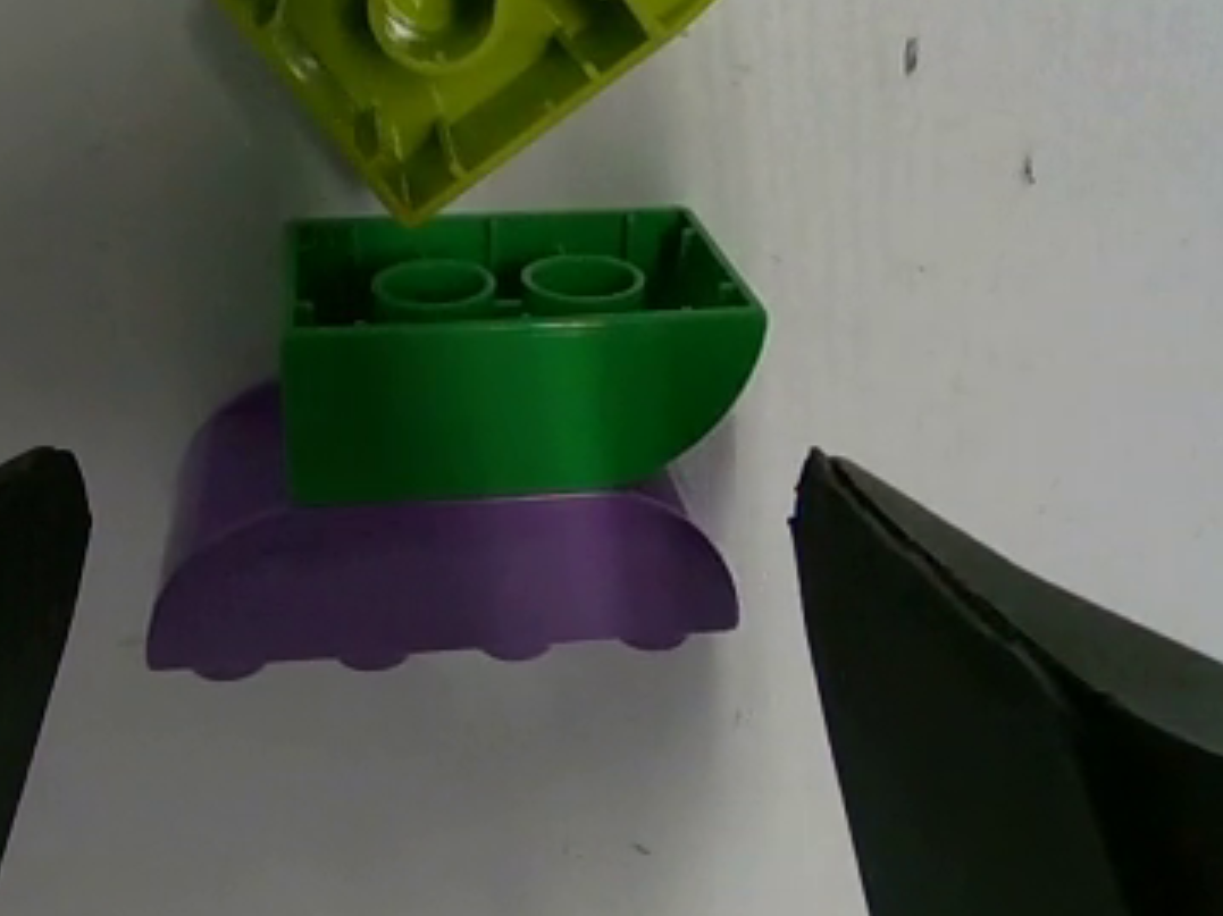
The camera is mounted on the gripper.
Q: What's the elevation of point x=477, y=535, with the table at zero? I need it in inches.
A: 1.2
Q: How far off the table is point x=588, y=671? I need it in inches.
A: 0.0
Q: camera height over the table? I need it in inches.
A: 5.7
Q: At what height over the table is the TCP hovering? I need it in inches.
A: 0.6
